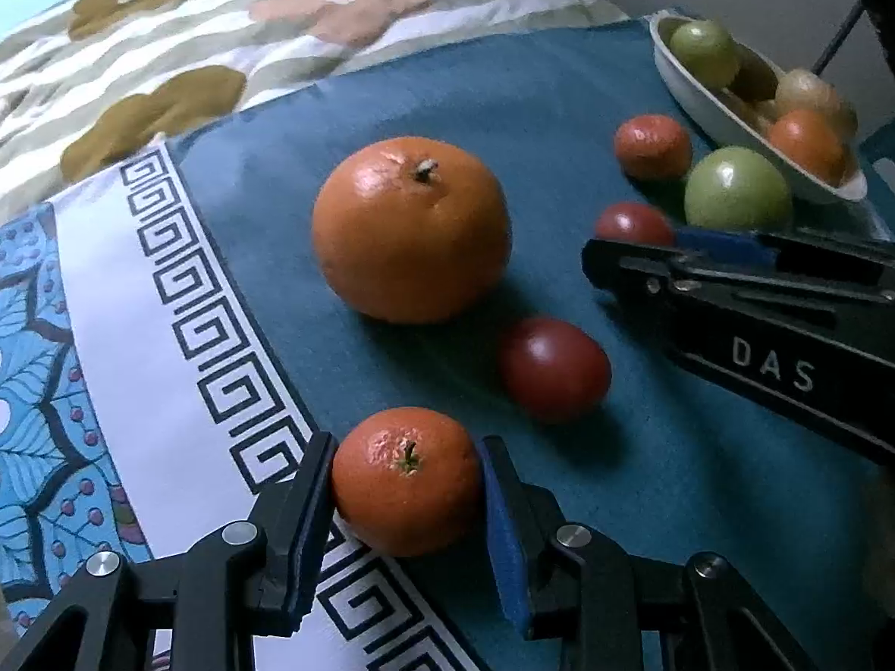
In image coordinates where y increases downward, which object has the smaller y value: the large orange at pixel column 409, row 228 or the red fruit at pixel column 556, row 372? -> the large orange
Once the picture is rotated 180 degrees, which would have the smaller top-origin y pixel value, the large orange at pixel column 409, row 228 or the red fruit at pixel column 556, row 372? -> the red fruit
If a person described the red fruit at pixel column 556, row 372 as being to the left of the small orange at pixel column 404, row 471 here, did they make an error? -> yes
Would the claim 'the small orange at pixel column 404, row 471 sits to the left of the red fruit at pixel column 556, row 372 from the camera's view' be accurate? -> yes
